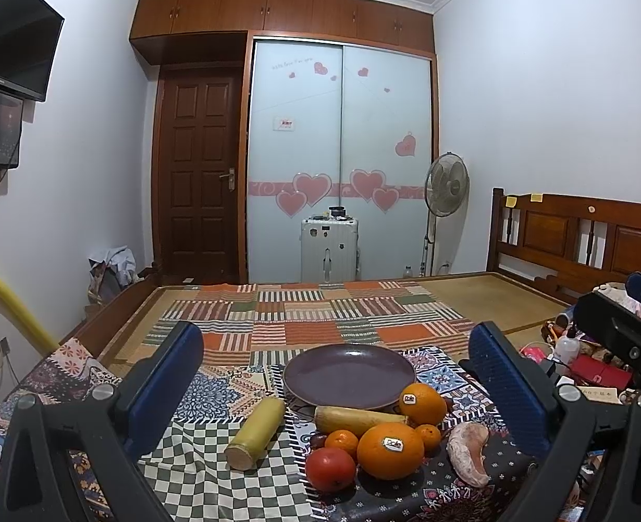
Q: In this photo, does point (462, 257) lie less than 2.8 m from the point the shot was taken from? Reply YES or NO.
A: YES
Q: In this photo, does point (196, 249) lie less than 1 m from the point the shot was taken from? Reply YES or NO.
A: NO
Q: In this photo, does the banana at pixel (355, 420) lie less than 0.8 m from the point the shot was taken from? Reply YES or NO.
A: YES
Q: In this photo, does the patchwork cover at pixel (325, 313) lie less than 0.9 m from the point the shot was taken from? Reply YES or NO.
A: NO
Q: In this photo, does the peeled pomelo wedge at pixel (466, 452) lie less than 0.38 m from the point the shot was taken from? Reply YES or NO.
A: YES
